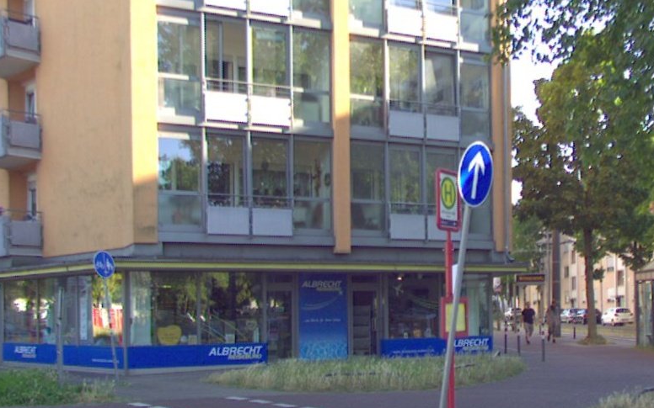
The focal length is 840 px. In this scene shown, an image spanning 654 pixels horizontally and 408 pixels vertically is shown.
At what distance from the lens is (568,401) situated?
14046 millimetres

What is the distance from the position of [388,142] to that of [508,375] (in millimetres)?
7138

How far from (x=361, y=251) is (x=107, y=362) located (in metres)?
7.14

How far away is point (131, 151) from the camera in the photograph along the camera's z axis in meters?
20.1

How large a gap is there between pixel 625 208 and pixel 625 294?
138ft

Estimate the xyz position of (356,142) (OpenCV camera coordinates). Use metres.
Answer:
(0.82, -1.57, 22.63)

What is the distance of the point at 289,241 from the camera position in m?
21.5

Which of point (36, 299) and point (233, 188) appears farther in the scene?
point (36, 299)

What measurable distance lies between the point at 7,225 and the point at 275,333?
27.1 ft

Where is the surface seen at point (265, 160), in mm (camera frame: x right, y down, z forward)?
(-1637, -1117, 23051)

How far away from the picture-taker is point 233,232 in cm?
2087

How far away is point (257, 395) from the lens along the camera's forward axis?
16.4 meters

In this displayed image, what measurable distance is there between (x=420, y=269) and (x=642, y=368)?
6282mm

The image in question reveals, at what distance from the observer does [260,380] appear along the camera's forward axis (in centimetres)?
1762

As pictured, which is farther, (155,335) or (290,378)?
(155,335)

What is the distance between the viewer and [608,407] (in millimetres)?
12793

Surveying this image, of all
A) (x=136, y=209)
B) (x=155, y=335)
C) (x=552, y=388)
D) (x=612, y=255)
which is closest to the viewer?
(x=552, y=388)

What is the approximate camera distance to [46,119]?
2469 centimetres

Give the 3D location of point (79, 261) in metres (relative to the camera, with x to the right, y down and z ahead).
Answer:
(-6.61, 1.52, 22.82)

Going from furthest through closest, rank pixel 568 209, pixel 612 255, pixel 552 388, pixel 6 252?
pixel 612 255 → pixel 568 209 → pixel 6 252 → pixel 552 388

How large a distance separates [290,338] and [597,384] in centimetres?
1154

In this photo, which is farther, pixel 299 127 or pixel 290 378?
pixel 299 127

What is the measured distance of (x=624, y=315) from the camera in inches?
2552
